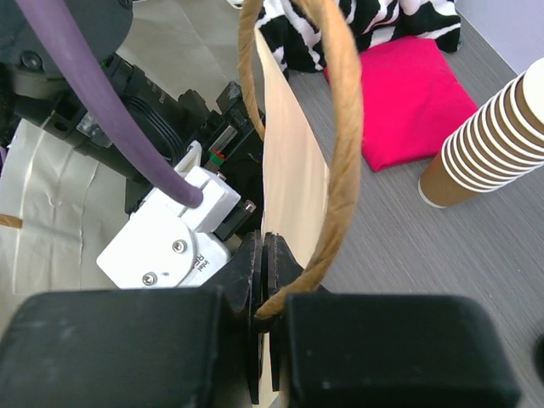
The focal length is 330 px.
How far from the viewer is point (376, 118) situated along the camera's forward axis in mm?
516

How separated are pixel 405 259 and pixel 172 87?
0.370 metres

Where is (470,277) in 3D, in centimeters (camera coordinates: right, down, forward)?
(27.3, 10.2, 45.7)

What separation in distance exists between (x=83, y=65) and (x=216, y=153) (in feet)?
0.335

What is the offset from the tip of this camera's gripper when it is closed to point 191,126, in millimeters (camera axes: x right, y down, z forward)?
(-44, -62, 40)

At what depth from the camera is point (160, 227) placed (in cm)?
13.5

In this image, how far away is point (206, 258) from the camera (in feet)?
0.446

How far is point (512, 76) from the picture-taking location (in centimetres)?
61.5

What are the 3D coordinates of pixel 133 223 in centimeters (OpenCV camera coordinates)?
(-5.8, 0.8, 13.7)

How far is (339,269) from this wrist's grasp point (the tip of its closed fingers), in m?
0.315

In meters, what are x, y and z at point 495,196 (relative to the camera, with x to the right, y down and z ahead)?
(0.346, -0.011, 0.512)

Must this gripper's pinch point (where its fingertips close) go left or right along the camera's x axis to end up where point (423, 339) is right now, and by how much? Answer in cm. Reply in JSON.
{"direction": "right", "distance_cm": 1.7}

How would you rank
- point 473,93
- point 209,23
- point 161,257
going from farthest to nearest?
1. point 473,93
2. point 209,23
3. point 161,257

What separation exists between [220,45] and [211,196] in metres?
0.134

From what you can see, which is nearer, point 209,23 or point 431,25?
point 209,23

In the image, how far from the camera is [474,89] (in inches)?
23.33

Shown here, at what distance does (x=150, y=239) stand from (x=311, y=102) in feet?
1.508

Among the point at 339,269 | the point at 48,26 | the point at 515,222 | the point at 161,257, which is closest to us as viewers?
the point at 48,26

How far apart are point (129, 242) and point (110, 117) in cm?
6.9

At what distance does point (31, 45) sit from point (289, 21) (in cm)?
41.8

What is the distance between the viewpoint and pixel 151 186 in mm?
187

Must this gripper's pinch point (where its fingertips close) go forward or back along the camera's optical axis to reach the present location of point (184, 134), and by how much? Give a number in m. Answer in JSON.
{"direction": "forward", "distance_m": 0.038}

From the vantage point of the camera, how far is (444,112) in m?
0.530

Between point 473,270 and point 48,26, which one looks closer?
point 48,26

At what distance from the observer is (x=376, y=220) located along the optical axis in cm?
47.6

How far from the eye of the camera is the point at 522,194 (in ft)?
1.701
